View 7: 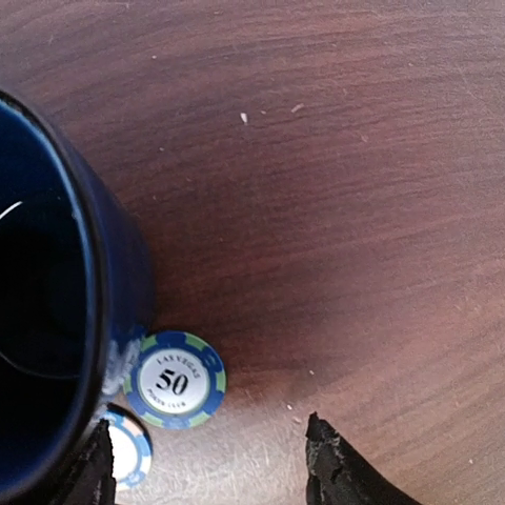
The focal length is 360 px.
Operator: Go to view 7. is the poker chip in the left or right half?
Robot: left
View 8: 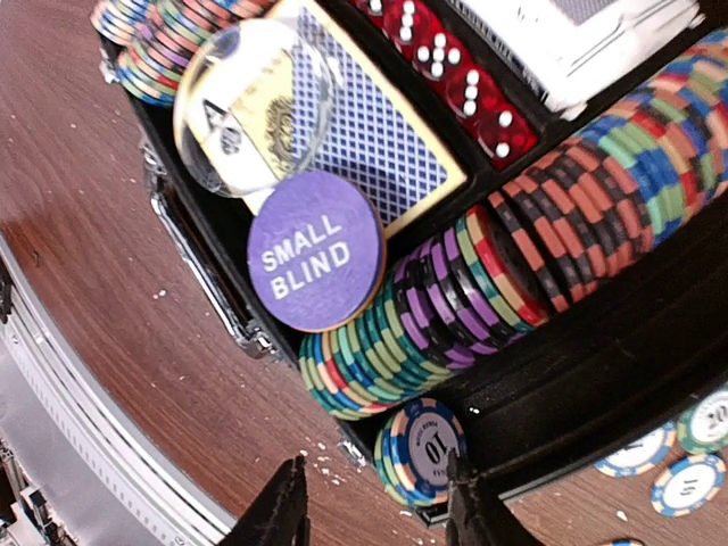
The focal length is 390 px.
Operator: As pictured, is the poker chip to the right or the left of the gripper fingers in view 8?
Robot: right
